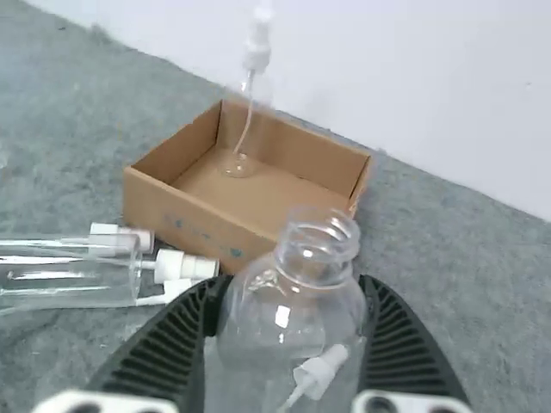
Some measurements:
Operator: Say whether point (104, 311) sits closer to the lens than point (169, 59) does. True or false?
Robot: True
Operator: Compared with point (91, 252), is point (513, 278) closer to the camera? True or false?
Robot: False
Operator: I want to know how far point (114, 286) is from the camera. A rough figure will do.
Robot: 253mm
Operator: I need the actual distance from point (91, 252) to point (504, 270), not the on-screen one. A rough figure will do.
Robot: 353mm
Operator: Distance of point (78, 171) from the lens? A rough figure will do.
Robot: 326mm
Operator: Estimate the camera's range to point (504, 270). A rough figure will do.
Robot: 365mm
